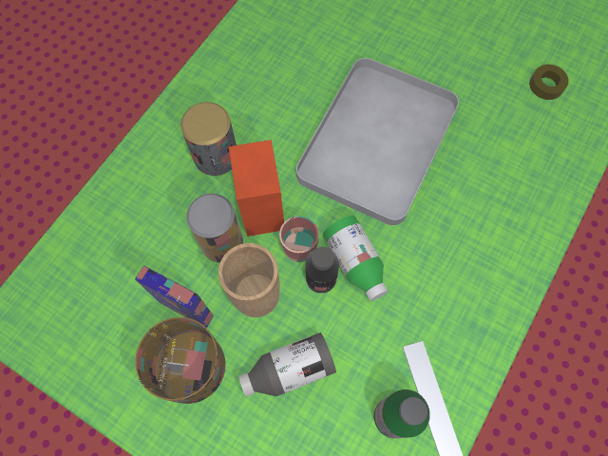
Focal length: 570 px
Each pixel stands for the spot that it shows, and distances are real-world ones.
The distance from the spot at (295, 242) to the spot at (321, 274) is 4.6 in.
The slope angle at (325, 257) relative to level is 0°.
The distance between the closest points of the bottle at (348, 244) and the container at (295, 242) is 0.3 in.
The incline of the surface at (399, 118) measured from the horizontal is 0°.
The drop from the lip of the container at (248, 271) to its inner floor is 4.7 in.
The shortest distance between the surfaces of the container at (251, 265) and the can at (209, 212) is 1.0 in.
